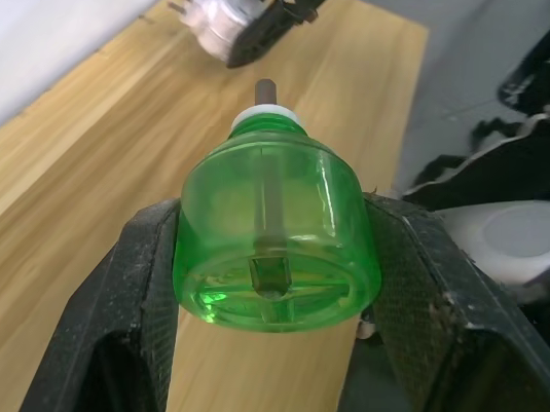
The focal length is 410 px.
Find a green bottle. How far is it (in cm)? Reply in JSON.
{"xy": [275, 257], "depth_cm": 7.6}
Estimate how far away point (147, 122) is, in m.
0.337
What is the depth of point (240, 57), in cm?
33.4
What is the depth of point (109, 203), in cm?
28.7
